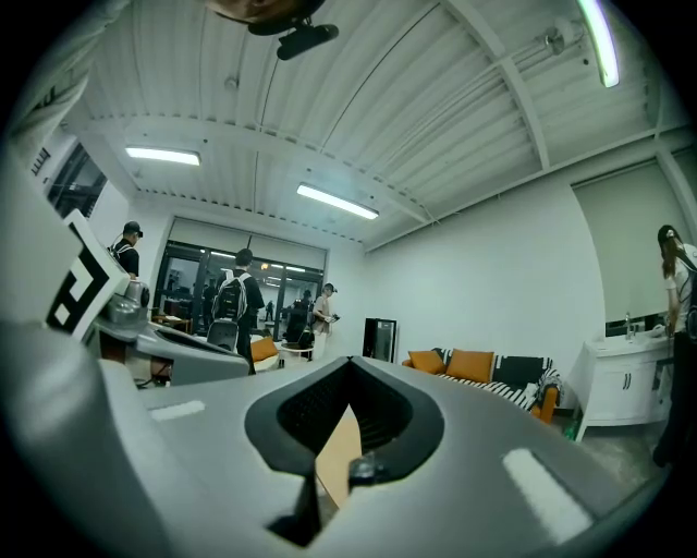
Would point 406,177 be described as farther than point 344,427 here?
Yes

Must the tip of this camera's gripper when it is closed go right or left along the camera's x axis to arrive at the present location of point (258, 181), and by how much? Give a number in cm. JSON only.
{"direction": "left", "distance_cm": 137.5}

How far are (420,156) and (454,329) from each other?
7.238 ft

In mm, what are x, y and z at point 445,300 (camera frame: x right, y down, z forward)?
(1335, 335, 2181)

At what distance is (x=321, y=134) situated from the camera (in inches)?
53.89

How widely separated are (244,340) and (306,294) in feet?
6.642

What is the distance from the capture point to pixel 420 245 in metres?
2.724

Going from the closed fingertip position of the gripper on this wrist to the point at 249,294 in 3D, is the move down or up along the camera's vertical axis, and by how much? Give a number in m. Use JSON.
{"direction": "down", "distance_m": 0.133}

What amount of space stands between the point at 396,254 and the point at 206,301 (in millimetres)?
3837

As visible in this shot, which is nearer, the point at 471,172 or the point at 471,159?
the point at 471,159

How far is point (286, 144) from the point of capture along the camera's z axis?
1406 mm

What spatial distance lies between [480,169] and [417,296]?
2.052 metres

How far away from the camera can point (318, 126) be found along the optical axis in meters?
1.282

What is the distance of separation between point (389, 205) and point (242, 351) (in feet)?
9.308

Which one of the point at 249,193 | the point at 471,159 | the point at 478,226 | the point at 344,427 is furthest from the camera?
the point at 249,193

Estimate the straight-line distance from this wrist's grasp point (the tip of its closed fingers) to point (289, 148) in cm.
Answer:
205.1

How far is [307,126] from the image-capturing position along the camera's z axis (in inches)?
50.23

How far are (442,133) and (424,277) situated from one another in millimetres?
2005

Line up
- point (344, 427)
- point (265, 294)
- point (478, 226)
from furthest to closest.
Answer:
point (265, 294) > point (478, 226) > point (344, 427)

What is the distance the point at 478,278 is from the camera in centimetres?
181.8

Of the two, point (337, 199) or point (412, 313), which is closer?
point (337, 199)

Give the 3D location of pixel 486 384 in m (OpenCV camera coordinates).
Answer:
(1.366, 1.102, 1.236)

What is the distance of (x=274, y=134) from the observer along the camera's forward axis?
1.326 m

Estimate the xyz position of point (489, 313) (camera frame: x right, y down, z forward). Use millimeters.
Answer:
(1638, 437, 1628)

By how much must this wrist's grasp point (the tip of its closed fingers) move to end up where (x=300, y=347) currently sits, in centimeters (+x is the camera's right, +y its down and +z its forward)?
(-92.5, 117.9, 258.6)

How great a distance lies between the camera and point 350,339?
138.61 inches

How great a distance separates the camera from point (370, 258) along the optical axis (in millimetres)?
3962
